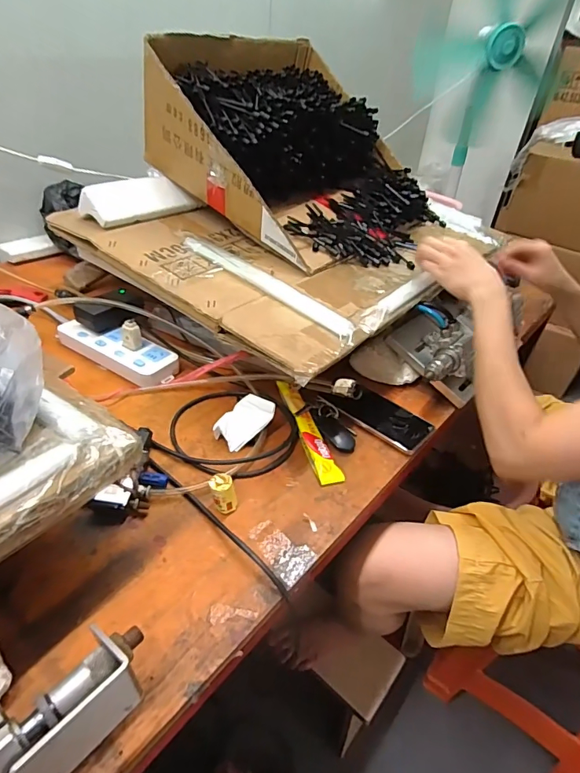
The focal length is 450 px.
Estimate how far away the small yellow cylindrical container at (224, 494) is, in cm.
49.2
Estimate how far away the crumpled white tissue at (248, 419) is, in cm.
58.7
